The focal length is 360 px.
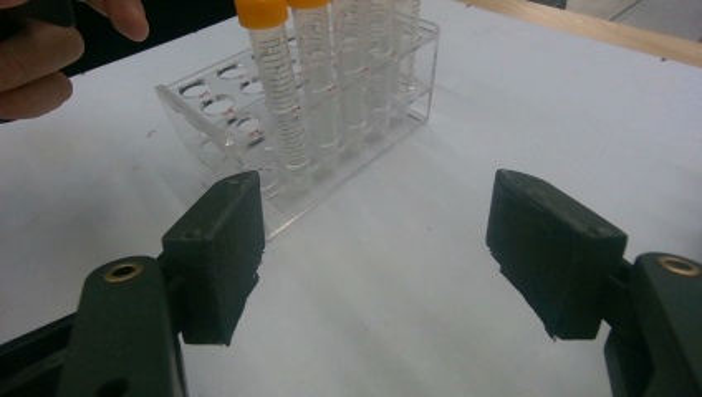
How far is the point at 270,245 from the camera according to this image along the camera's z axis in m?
0.21

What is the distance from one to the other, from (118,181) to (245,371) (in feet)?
0.57

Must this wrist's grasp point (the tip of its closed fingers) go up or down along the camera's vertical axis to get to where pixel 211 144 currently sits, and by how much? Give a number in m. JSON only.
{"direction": "up", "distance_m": 0.035}

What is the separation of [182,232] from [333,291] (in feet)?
0.42

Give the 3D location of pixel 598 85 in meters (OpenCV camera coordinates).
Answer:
(0.205, -0.093, 0.295)

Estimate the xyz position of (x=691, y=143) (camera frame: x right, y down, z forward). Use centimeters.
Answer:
(23.2, -3.8, 24.4)

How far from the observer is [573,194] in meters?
0.22

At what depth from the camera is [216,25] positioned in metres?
0.42

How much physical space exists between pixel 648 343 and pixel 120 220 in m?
0.26

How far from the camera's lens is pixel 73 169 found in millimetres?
267

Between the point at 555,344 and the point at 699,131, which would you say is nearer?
the point at 555,344

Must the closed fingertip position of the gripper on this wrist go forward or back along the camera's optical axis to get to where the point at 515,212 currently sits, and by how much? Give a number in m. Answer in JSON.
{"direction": "back", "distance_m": 0.023}

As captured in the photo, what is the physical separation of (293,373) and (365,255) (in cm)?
7.0

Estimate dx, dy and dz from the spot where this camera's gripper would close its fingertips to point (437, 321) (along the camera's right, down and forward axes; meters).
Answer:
(0.034, 0.054, 0.063)

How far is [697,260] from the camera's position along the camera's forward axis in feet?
0.61

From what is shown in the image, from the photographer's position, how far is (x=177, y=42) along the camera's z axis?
1.310 feet

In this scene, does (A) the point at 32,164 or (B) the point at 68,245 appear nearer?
(B) the point at 68,245

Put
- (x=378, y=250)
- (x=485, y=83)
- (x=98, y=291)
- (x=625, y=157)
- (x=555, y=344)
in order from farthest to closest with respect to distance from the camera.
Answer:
(x=485, y=83)
(x=625, y=157)
(x=378, y=250)
(x=555, y=344)
(x=98, y=291)

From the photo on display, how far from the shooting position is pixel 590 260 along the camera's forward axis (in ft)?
0.23

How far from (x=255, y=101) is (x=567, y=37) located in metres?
0.33

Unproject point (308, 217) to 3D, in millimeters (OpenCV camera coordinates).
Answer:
(-26, 12, 223)

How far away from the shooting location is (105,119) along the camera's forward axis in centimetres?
30.8

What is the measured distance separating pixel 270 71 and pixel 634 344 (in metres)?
0.16

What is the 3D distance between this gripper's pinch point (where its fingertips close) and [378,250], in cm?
9.5

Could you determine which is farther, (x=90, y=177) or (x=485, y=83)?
(x=485, y=83)

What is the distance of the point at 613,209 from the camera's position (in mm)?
212

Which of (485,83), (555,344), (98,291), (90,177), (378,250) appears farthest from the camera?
(485,83)
